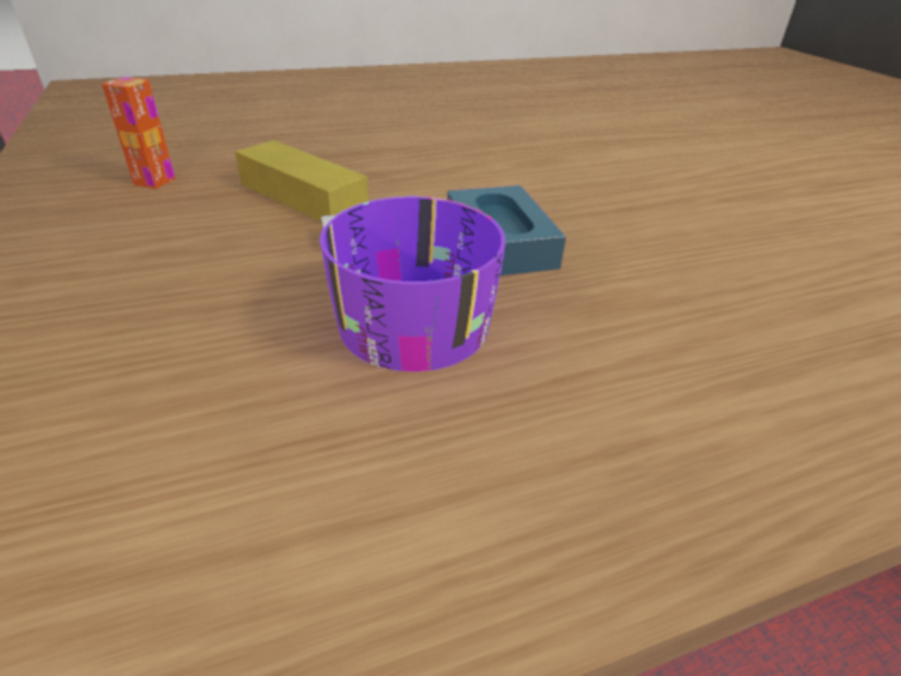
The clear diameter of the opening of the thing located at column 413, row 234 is 10 cm.
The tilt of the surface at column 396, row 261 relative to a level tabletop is 84 deg.
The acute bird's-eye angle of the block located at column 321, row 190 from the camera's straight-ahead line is 52 deg.
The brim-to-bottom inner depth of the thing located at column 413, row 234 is 6 cm.
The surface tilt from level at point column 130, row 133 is 90 deg.
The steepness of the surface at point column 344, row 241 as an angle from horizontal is 86 deg.
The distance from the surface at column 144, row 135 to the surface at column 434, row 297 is 36 cm.
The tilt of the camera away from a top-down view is 52 deg.
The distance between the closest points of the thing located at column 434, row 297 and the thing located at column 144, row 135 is 26 cm.
